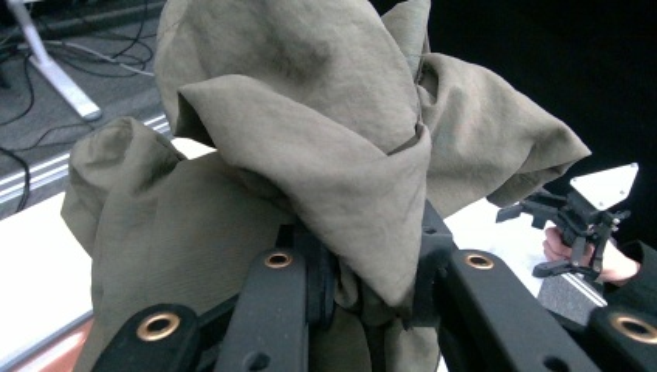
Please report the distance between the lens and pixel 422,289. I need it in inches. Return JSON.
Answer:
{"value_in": 3.1}
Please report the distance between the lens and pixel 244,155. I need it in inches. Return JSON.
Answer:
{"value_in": 2.8}
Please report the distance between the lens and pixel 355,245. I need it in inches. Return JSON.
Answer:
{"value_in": 2.8}
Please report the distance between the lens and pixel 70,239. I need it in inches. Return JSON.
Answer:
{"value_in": 16.8}
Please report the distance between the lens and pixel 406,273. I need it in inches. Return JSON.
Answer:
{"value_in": 3.0}
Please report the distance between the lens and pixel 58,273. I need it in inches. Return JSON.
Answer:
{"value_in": 15.8}
